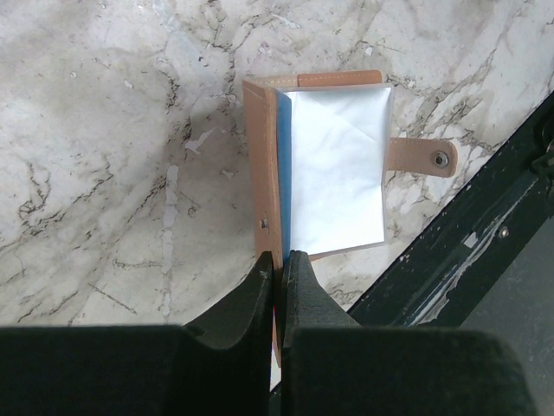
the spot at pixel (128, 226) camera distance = 20.9 cm
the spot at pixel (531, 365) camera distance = 46.3 cm
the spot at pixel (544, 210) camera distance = 38.7 cm
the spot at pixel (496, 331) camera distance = 40.2 cm
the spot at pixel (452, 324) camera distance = 35.9 cm
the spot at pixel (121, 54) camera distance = 18.9 cm
